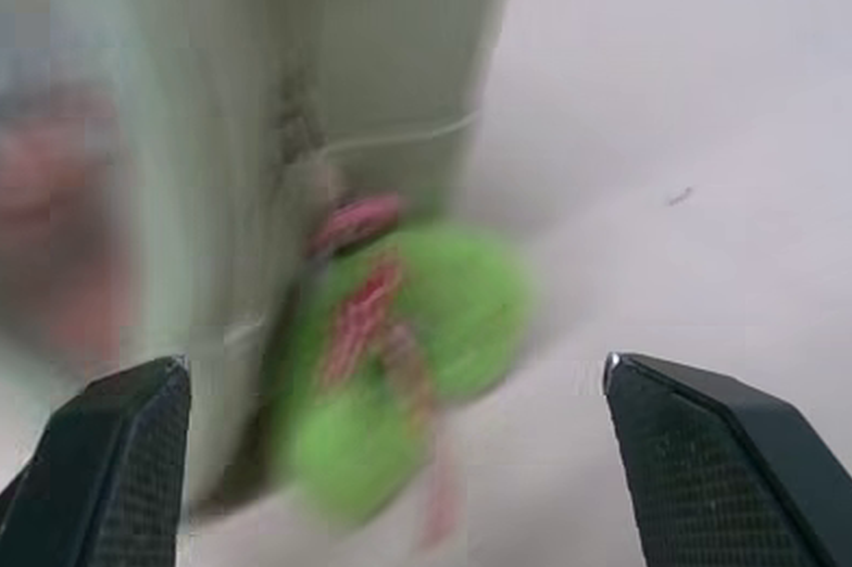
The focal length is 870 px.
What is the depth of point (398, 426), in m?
0.197
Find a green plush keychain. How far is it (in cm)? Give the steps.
Location: (407, 329)
Opposite edges: (337, 518), (445, 222)
Span in the image = sqrt((445 - 337)**2 + (518 - 222)**2) = 315 px
Actual span ~ 7.8 cm
Distance from the camera = focal length * actual span / span in the image = 870 * 7.8 / 315 = 21.5 cm
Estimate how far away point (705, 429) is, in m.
0.079
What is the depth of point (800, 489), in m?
0.068
